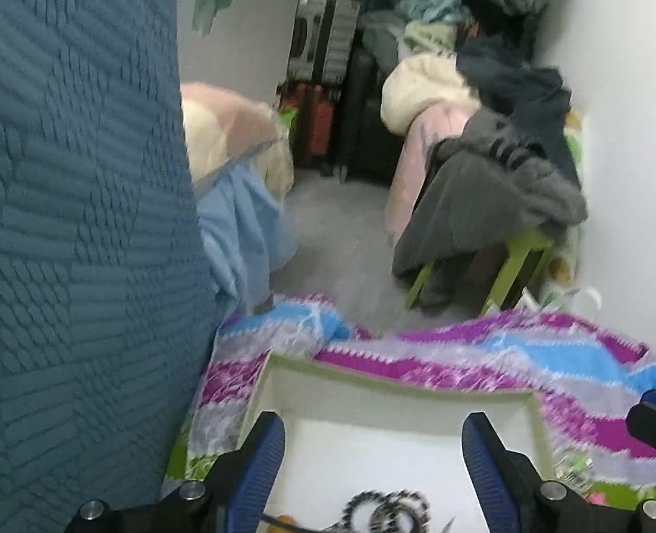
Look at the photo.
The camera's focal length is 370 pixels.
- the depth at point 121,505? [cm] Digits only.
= 19.8
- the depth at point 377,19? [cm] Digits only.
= 141.8
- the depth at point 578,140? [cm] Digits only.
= 88.2
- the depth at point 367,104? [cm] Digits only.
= 141.8
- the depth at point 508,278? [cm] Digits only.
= 80.3
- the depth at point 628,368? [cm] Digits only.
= 43.8
